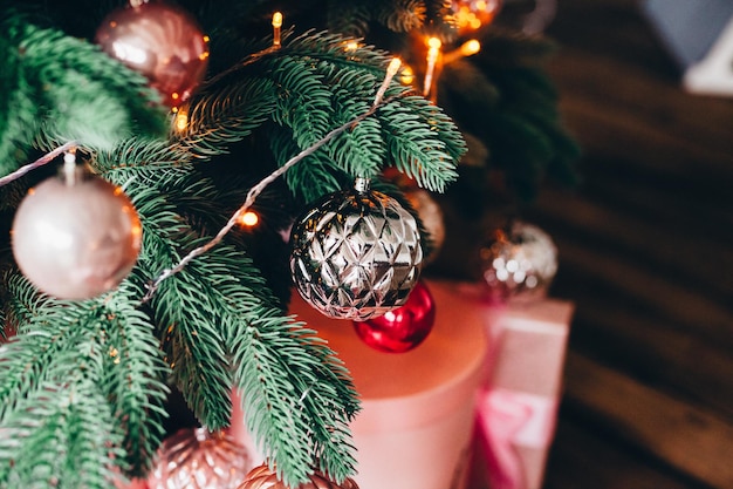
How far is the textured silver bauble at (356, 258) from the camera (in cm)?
43.1
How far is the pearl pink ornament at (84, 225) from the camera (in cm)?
32.2
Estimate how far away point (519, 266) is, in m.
0.79
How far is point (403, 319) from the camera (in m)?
0.56
